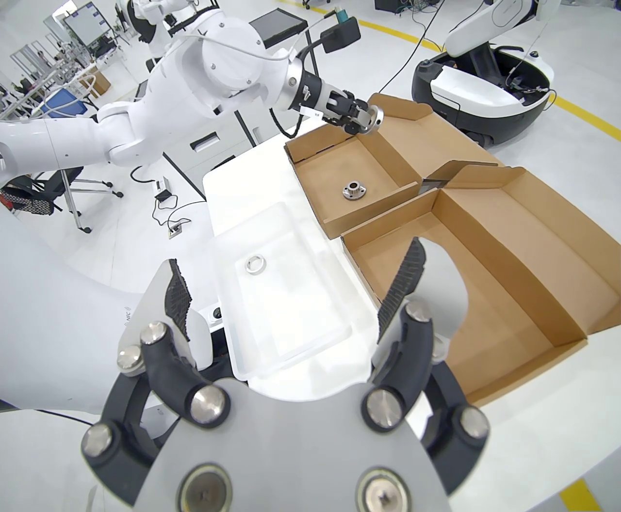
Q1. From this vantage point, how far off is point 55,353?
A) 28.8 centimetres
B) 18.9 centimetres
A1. A)

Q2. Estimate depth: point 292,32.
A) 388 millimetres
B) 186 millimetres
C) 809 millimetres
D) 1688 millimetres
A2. C)

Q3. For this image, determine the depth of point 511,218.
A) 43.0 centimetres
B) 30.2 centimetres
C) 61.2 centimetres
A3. A)

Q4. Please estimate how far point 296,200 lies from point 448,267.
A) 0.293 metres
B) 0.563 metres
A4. B)

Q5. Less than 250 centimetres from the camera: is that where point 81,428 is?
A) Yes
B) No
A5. A)

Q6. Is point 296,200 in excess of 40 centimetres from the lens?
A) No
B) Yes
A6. B)

